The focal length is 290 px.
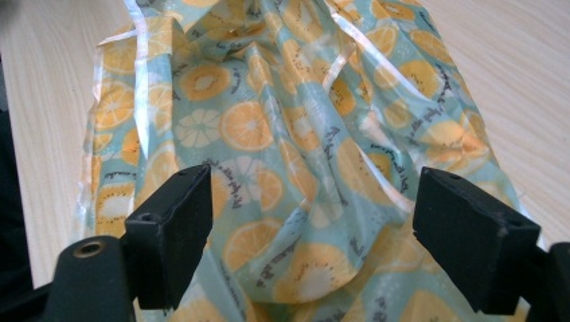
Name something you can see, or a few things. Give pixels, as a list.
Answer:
- bag [282,134]

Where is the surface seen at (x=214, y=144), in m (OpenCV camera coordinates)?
(-0.057, -0.013, 0.235)

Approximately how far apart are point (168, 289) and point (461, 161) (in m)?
0.16

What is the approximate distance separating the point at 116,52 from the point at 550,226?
358mm

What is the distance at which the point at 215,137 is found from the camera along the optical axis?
239 mm

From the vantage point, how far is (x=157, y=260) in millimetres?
65

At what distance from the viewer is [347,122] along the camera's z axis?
243mm

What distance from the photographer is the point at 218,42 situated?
271mm

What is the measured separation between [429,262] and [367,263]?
0.098ft

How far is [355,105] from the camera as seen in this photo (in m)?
0.26

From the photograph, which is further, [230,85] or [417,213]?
[230,85]

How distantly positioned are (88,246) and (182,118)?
0.662ft

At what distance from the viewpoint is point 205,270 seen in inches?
4.69

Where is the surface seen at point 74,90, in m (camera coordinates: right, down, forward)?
(-0.199, -0.066, 0.274)

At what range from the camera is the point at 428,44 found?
0.26 metres

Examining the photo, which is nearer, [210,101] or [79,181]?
[79,181]

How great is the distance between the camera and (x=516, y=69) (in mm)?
279

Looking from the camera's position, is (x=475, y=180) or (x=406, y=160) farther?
(x=406, y=160)
